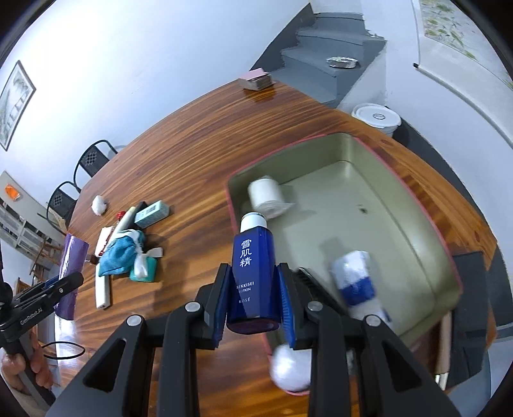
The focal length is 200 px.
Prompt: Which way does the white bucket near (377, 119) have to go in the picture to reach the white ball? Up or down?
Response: down

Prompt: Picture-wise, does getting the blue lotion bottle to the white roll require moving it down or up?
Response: up

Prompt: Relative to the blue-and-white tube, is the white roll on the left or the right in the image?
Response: left

